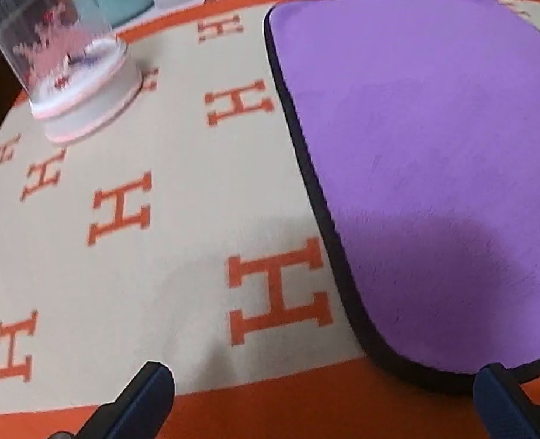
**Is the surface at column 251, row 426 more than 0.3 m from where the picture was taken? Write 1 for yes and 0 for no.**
0

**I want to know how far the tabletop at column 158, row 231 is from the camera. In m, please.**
0.196 m

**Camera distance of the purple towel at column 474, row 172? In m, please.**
0.175 m

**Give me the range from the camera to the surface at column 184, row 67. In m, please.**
0.302 m

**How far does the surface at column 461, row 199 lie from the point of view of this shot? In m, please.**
0.167 m

